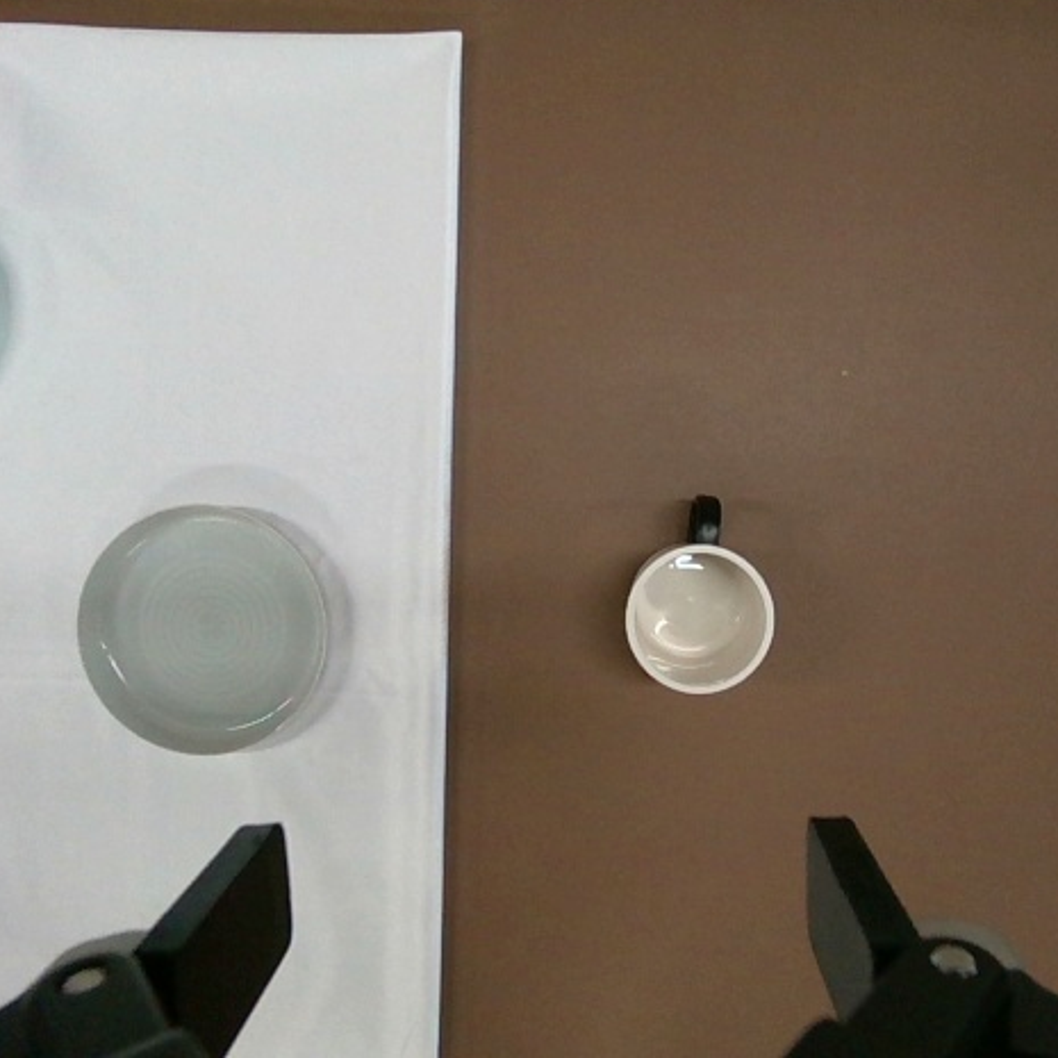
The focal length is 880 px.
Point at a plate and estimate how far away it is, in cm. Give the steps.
Location: (205, 626)
Edge pixels: (78, 630), (328, 630)
Apparent size = 328 - 78 = 250 px
Physical size ≈ 18.7 cm
Distance from the camera = focal length · physical size / apparent size = 880 · 18.7 / 250 = 65.8 cm
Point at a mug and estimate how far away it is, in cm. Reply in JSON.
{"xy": [699, 620], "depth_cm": 63.8}
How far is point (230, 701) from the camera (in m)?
0.653
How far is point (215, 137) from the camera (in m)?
0.640
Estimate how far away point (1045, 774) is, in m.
0.643
